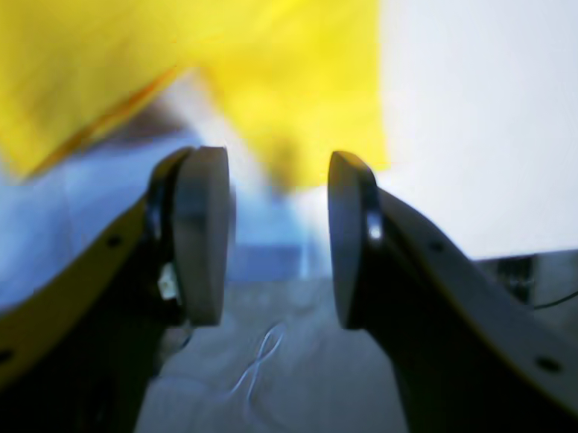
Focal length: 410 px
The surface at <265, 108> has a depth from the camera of 0.17 m.
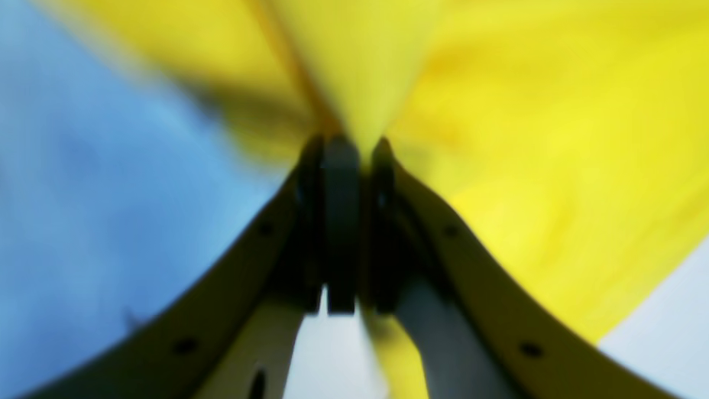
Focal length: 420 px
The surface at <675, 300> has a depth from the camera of 0.20 m.
